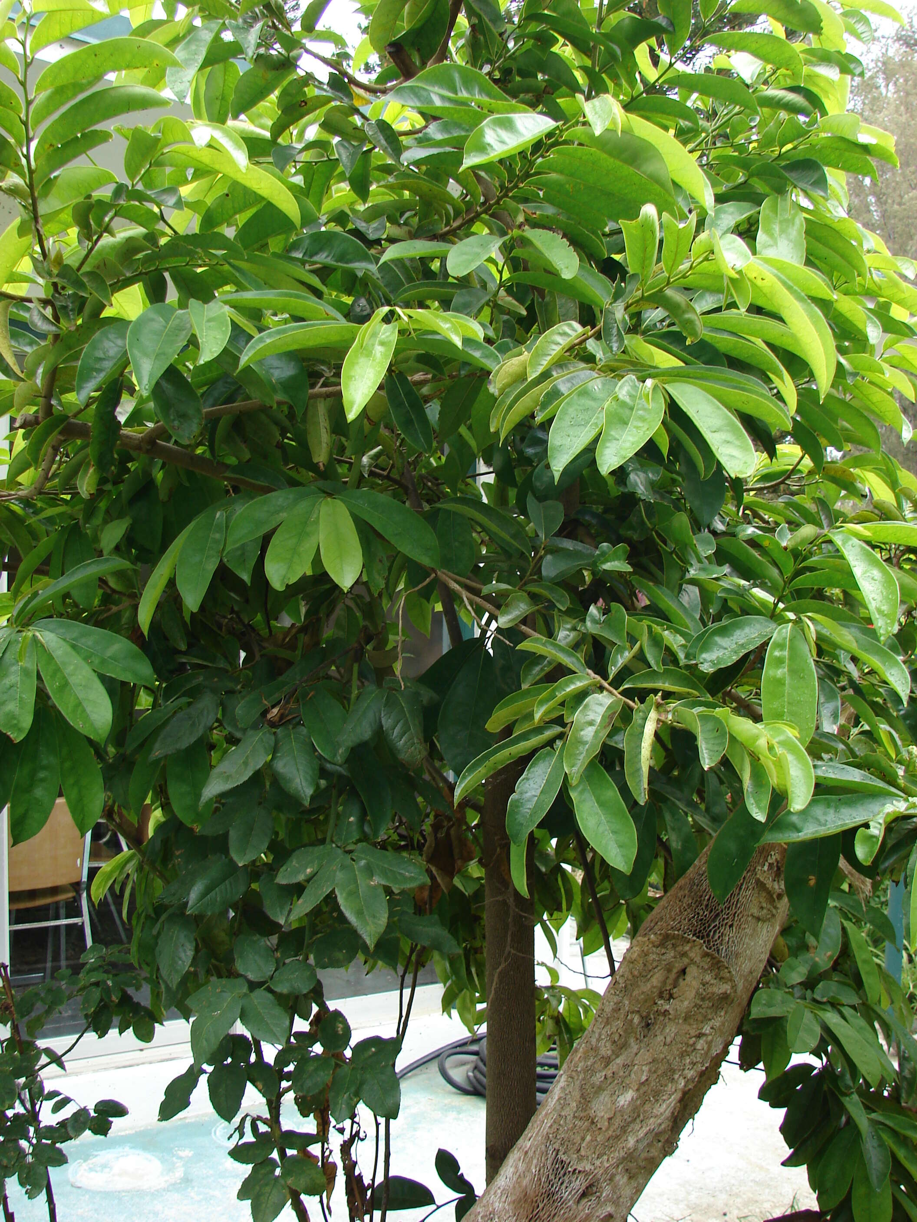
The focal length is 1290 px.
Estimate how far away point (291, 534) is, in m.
1.246
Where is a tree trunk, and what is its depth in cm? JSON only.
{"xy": [505, 985], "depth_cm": 158.6}
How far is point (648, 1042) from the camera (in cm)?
120.6
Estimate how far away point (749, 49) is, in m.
1.336
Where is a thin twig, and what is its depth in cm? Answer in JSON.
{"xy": [594, 897], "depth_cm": 151.0}
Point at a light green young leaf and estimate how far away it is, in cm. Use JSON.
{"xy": [104, 61], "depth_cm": 119.3}
